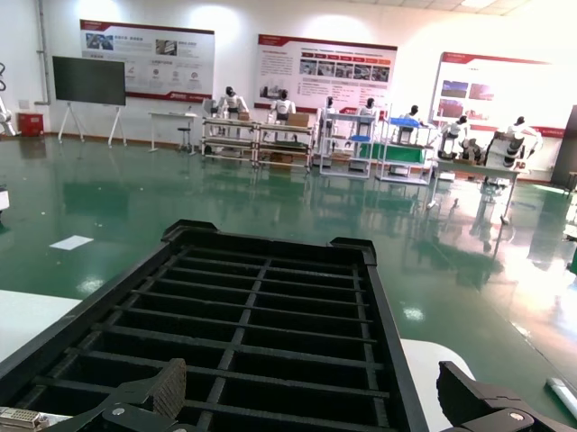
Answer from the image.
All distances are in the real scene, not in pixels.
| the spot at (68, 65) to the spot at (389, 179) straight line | 5.96 m |
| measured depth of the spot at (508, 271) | 2.94 m |
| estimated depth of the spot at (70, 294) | 1.95 m |
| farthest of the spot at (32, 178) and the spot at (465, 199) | the spot at (465, 199) |
